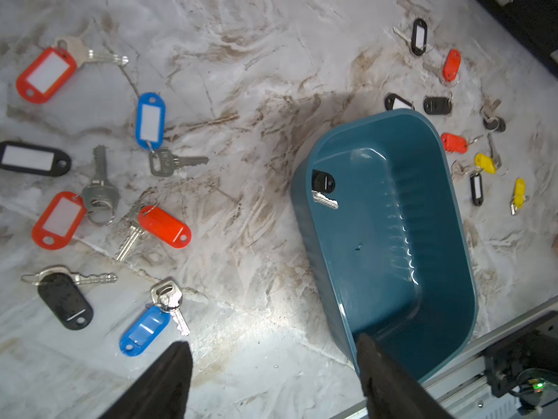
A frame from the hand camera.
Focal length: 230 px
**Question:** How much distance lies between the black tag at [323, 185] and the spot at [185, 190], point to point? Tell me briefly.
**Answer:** Estimated: 146 mm.

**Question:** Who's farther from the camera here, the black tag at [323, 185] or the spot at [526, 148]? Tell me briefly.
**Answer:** That would be the spot at [526, 148].

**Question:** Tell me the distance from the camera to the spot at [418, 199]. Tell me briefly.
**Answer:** I'd estimate 279 mm.

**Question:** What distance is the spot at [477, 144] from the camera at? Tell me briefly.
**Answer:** Roughly 364 mm from the viewpoint.

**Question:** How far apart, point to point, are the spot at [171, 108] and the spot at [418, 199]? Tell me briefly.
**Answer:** 281 mm

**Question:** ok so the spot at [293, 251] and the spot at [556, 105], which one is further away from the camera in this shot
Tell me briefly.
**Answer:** It's the spot at [556, 105].

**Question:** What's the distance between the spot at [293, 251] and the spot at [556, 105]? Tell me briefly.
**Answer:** Roughly 561 mm.

